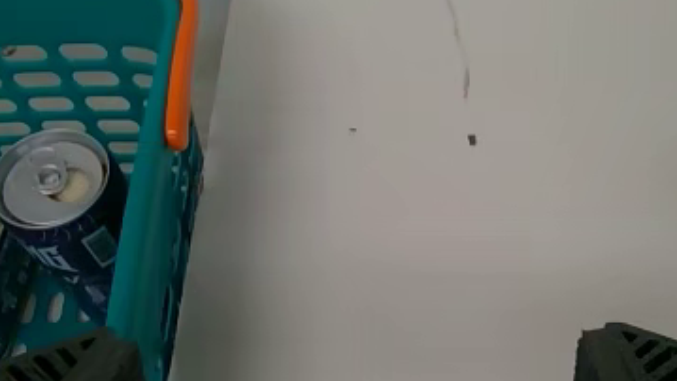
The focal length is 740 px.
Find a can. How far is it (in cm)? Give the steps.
Pixel: (59, 189)
Edges: (33, 256), (122, 172)
Size in pixels = sqrt((122 - 33)^2 + (256 - 172)^2) = 122 px
Real size: about 5.6 cm
Depth = focal length * real size / size in pixels = 740 * 5.6 / 122 = 34.0 cm
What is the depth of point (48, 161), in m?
0.339
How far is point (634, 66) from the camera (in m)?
0.377
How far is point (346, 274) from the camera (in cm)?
32.5
